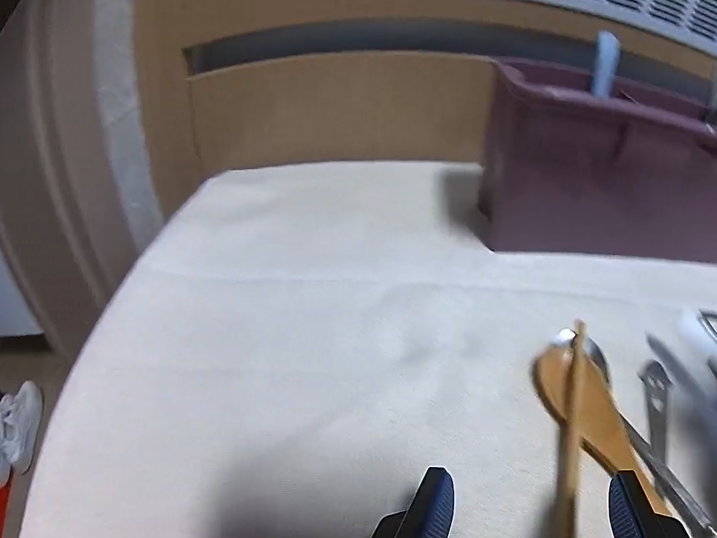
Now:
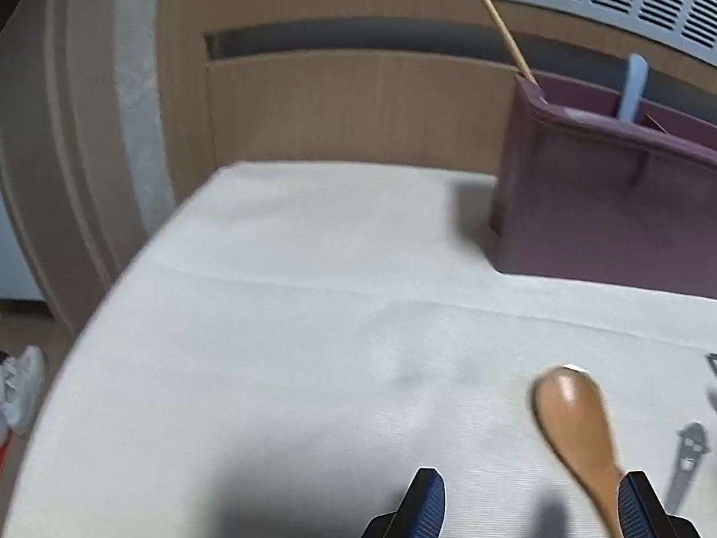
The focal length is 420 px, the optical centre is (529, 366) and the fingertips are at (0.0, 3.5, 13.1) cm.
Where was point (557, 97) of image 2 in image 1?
[537, 78]
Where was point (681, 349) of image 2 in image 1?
[675, 311]
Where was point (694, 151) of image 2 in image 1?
[670, 119]
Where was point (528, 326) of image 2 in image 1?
[525, 298]
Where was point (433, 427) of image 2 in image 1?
[442, 399]
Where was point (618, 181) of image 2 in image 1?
[600, 154]
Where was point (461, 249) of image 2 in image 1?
[453, 232]
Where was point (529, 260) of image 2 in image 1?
[521, 237]
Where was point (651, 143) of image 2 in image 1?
[629, 114]
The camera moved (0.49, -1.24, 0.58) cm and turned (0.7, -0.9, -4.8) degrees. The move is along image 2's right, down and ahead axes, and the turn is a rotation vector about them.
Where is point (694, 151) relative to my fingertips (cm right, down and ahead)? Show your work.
Match in image 1: (670, 119)
Lens distortion: too large to triangulate
Depth ≈ 17.6 cm
Right of the camera ≈ 8.1 cm
Down from the camera ≈ -10.6 cm
From the fingertips = (right, down, depth) - fingertips = (8.1, -10.6, 17.6) - (0.0, 3.5, 13.1) = (8.1, -14.1, 4.5) cm
If I closed now, would that point be between the fingertips? no
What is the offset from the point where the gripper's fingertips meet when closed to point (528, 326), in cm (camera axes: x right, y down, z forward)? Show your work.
Match in image 1: (525, 298)
Lens distortion: small
With the camera's turn undone = (525, 298) rotated by (-0.7, 0.9, 4.8) degrees = (537, 303)
Parallax in y = 303 - 326 = -23 px
Pixels from centre = 303 - 366 = -63 px
Depth = (focal length × move down - pixels from centre × move ahead) / parallax = (420 × (-1.24) - (-63) × 0.58) / (-23) = (-520.8 - (-36.54)) / (-23) = -484.26 / (-23) = 21.1 cm
Right of the camera = (x - centre x) × depth / focal length = (528 - 529) × 21.1 / 420 = -0.1 cm
Down from the camera = (y - centre y) × depth / focal length = (326 - 366) × 21.1 / 420 = -2.0 cm
From the fingertips = (right, down, depth) - fingertips = (-0.1, -2.0, 21.1) - (0.0, 3.5, 13.1) = (-0.1, -5.5, 8.0) cm
If I closed now, would that point be between the fingertips? no
